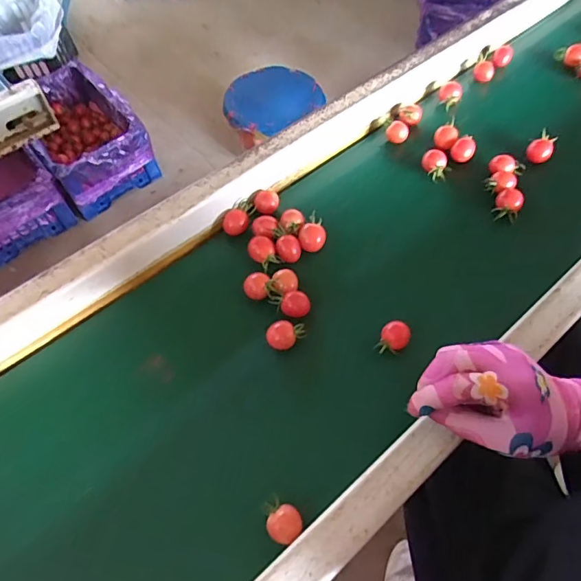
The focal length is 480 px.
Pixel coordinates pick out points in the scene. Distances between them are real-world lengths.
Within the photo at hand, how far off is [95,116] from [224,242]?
1.082m

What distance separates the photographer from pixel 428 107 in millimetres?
650

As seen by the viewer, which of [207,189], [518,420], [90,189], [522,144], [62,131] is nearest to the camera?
[518,420]

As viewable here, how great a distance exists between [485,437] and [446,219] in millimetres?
305

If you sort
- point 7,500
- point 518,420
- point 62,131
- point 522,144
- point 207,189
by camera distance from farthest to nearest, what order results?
point 62,131 → point 522,144 → point 207,189 → point 7,500 → point 518,420

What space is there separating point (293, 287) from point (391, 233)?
6.14 inches

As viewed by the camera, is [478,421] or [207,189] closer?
[478,421]

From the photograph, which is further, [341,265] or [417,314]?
[417,314]

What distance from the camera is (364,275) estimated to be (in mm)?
567

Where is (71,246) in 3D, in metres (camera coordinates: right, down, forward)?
(-0.572, -0.114, 1.245)

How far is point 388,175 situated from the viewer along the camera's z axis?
600 millimetres

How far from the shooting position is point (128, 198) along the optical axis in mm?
1299

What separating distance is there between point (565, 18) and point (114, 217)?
110.0 cm

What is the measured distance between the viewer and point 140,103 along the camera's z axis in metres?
1.471

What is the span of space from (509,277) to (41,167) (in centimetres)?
102.0

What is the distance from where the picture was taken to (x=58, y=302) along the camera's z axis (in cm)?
46.9

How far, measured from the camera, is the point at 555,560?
0.945 feet

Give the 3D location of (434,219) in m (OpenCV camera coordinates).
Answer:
(0.173, -0.086, 0.575)

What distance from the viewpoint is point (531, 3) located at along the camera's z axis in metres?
0.715

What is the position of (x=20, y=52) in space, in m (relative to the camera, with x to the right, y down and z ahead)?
(-0.789, -0.697, 1.400)

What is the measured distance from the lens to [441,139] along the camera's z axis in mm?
602

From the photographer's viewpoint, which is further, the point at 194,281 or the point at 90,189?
the point at 90,189

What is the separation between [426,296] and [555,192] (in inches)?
8.17
